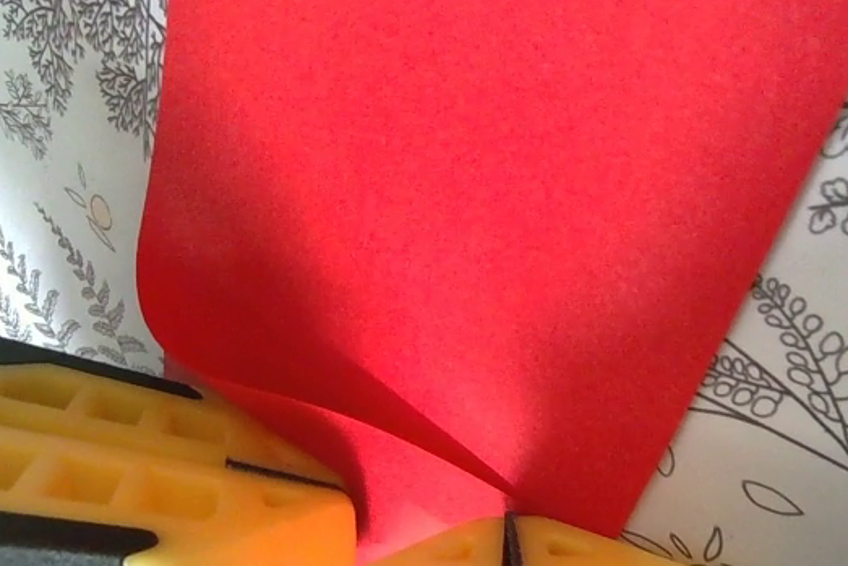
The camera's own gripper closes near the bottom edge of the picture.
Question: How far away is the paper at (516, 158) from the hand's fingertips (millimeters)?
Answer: 56 mm

